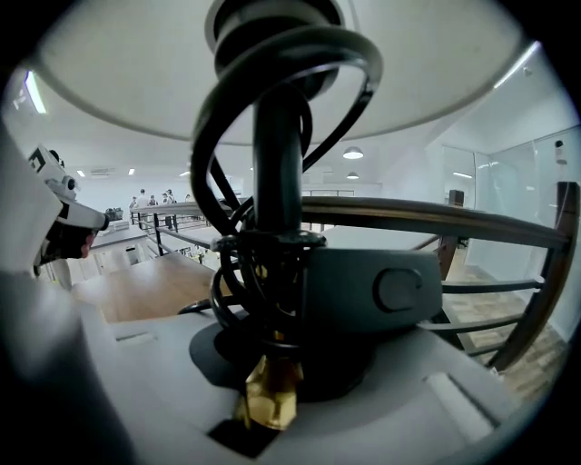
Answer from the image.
Tell me the distance from the viewpoint to the point at x=412, y=241. Tell me briefly.
Estimated at 1416 mm.

the point at x=193, y=287 further than 1000 mm from cam
no

Does the point at x=171, y=304 lie farther from the camera than the point at x=177, y=273?
no

How far apart are the point at x=391, y=224 and the point at x=171, y=304 in real space, point to point? Tell me briefly.
Just about 642 mm.

